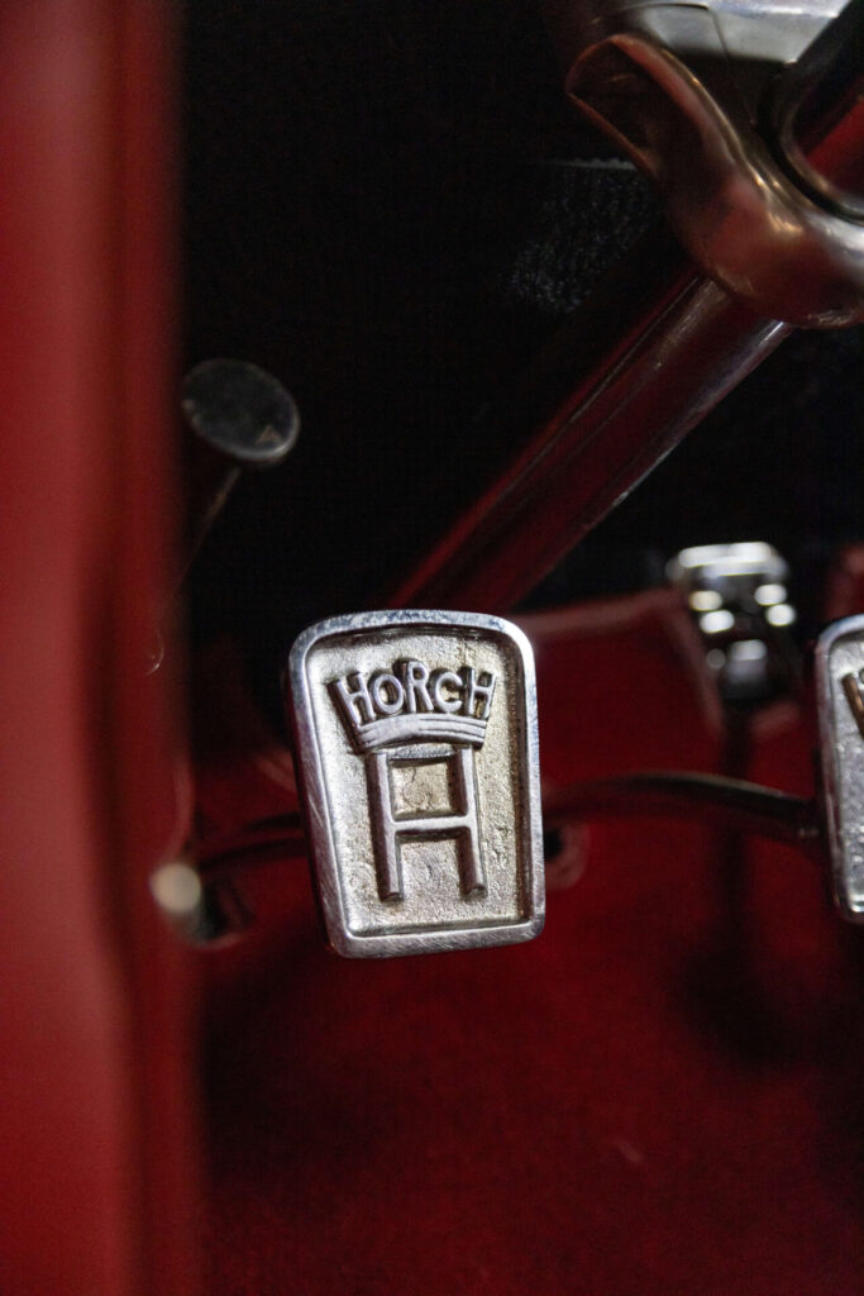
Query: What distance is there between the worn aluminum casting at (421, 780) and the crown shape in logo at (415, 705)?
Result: 2cm.
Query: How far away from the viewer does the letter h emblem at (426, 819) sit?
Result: 38cm.
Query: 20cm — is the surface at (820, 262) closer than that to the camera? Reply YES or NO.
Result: NO.
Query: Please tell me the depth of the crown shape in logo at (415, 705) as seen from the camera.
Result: 38cm.
